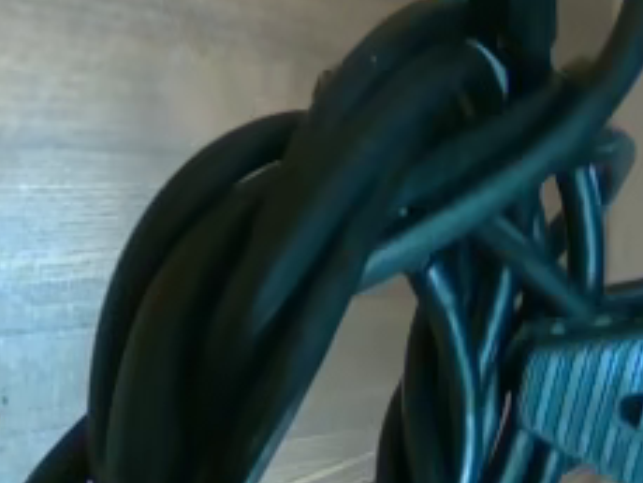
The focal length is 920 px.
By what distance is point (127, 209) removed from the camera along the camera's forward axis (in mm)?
374

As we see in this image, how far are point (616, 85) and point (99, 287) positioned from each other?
283mm

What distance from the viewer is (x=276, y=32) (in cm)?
45.1

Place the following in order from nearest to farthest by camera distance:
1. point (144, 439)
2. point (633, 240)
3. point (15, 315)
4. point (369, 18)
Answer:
point (144, 439) < point (15, 315) < point (369, 18) < point (633, 240)

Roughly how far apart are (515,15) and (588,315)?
56 millimetres

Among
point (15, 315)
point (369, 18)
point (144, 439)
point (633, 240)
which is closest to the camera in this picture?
point (144, 439)

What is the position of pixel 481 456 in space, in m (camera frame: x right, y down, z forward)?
(0.024, 0.033, 0.146)

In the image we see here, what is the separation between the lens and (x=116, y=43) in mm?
364

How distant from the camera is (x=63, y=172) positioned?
0.344 m

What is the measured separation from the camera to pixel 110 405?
3.41 inches

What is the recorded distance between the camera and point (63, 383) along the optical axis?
34.9 centimetres

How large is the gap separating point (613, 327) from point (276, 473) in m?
0.347

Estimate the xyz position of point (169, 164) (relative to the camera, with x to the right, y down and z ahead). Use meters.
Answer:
(-0.067, -0.034, 0.393)

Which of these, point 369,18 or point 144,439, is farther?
point 369,18

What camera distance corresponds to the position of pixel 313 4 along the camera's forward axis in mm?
474

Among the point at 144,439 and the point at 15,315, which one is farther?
the point at 15,315

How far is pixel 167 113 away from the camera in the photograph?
390 millimetres

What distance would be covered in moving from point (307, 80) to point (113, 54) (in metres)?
0.134

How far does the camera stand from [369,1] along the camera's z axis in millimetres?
516

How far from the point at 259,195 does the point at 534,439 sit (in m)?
0.076

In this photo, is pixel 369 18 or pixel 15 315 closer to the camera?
pixel 15 315

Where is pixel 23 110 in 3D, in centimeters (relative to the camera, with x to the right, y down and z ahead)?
(-11.1, -4.9, 32.7)
